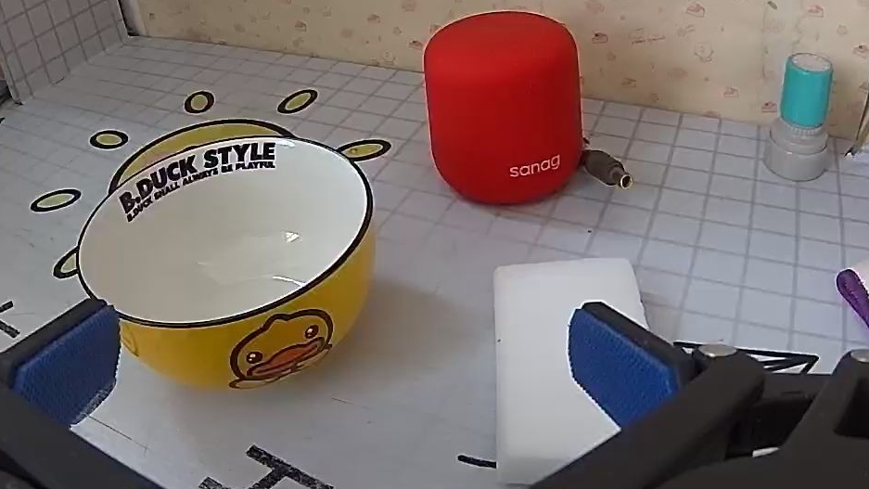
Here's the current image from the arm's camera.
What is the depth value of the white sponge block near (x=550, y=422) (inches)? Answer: That's 9 inches.
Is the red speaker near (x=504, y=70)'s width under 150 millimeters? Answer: Yes
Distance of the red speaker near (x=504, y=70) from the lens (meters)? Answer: I'd estimate 0.31 meters.
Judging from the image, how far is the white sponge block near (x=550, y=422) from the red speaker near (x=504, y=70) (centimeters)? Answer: Close to 16 centimeters.
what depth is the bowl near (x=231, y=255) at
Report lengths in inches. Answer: It's about 12 inches away.
